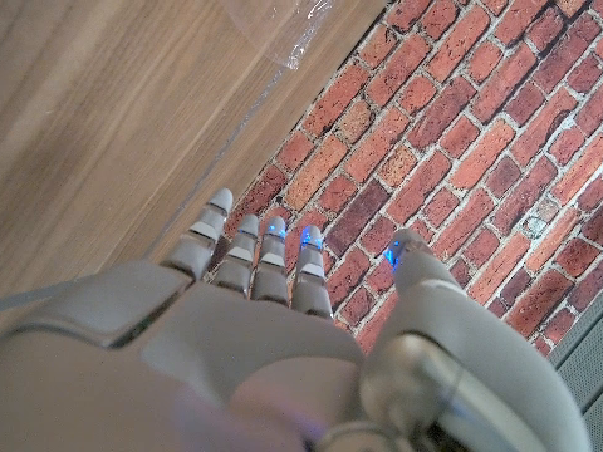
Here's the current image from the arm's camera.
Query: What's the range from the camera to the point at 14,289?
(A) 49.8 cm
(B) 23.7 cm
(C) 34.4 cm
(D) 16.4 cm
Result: B
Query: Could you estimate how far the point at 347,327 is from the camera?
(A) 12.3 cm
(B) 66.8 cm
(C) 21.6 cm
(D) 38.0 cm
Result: B
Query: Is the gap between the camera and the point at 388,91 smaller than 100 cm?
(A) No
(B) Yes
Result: B
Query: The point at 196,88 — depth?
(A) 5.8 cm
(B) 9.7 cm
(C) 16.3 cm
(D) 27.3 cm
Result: D
